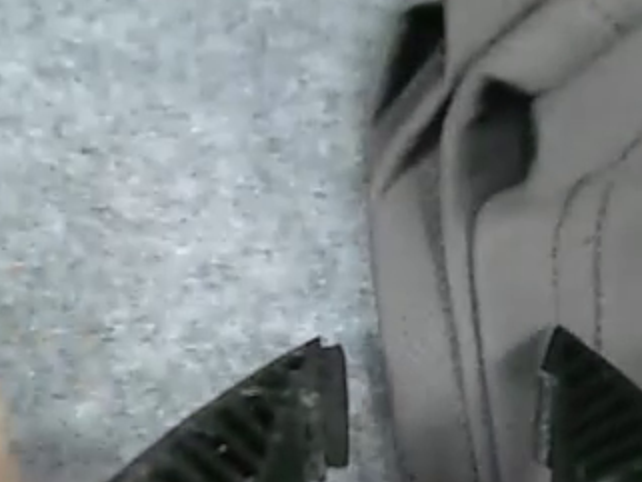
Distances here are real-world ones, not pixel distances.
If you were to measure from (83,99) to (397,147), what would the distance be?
1.57 inches

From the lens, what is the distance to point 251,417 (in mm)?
115

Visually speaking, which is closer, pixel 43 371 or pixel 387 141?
pixel 387 141

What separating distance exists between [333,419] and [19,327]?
0.154 ft

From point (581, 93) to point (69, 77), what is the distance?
63 millimetres

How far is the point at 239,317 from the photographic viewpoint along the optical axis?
0.131 metres

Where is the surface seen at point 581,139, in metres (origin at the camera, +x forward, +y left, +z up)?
(0.112, -0.033, 0.013)

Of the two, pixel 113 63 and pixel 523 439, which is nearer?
pixel 113 63

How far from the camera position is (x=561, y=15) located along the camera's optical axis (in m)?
0.105

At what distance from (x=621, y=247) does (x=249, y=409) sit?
5.5 centimetres

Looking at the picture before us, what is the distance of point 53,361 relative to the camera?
0.447 ft

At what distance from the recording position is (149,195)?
12.3cm

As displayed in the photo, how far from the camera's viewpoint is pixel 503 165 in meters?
0.118

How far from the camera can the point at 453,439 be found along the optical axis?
0.137 metres

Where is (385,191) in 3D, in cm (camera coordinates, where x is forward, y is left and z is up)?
(12.0, -0.9, 0.7)

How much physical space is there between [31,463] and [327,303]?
5.4 centimetres

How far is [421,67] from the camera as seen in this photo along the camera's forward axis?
0.372 ft

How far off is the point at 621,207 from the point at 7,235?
8.3cm

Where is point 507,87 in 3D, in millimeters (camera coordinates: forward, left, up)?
(112, -23, 19)

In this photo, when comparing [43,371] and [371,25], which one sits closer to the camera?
[371,25]

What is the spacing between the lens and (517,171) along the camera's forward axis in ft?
0.387
